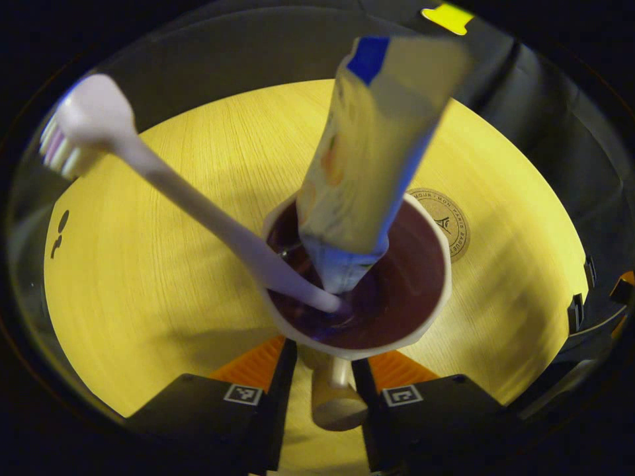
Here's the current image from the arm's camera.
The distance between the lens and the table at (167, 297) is 15.3 cm.
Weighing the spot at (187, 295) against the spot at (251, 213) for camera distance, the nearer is the spot at (187, 295).
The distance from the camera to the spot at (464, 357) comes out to 14.0 cm.
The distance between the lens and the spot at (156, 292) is 15.4 cm.
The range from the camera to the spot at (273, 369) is 8.6 cm.
